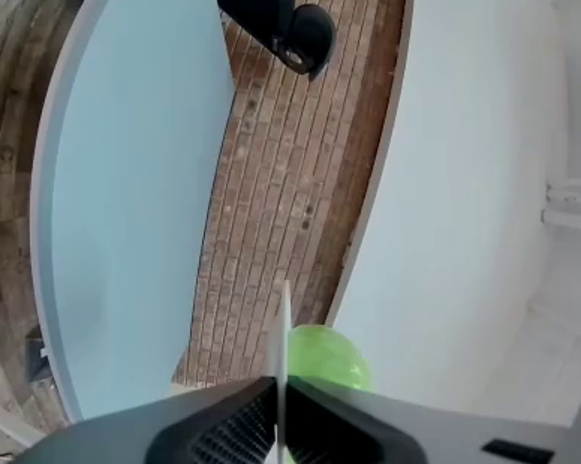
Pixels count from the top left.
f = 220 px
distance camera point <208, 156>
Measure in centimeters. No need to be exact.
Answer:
approximately 77 cm
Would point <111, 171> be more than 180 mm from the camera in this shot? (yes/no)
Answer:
yes
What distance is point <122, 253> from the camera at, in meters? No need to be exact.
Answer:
approximately 0.32 m
